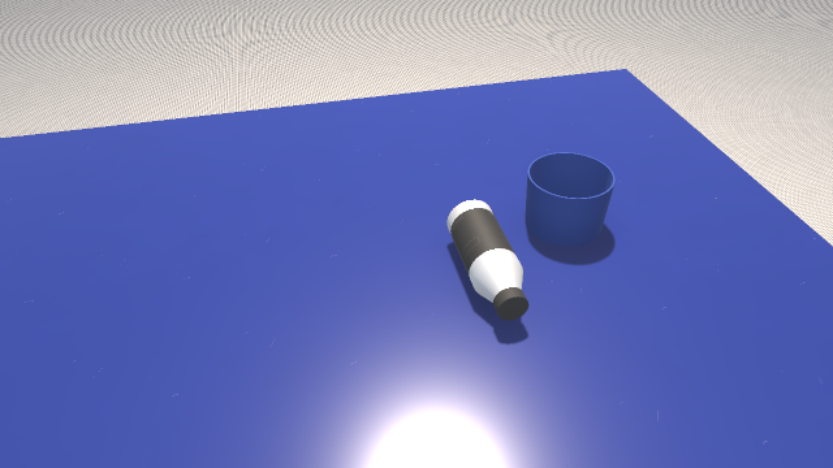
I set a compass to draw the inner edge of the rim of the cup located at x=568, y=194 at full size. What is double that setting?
about 8.8 centimeters
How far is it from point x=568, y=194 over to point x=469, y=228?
about 16.9 centimeters
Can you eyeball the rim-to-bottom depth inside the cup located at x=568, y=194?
about 5.9 centimeters
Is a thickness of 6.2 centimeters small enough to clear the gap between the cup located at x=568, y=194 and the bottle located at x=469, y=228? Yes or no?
no
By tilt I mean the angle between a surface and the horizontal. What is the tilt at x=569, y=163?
about 88 deg
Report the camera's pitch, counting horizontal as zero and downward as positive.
about 38 deg
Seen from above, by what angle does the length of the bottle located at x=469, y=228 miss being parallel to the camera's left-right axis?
about 77 deg
